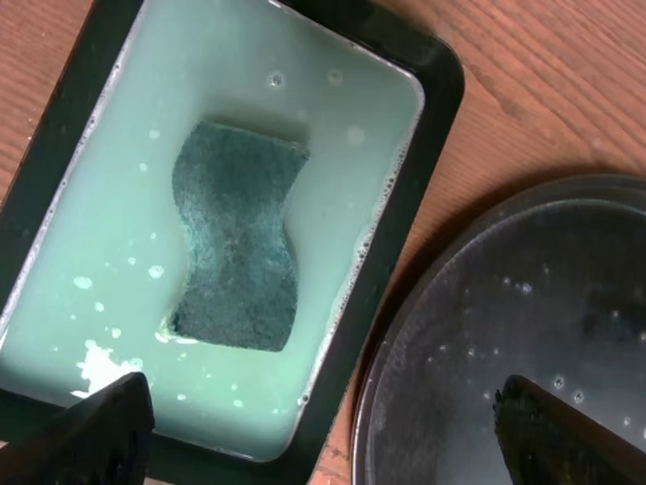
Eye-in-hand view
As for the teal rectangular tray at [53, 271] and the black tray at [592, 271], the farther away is the black tray.
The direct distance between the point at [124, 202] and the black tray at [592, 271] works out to 0.316 m.
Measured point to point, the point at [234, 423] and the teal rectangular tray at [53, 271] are 0.132 m apart.
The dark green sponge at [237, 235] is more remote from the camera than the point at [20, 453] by 0.167 m.
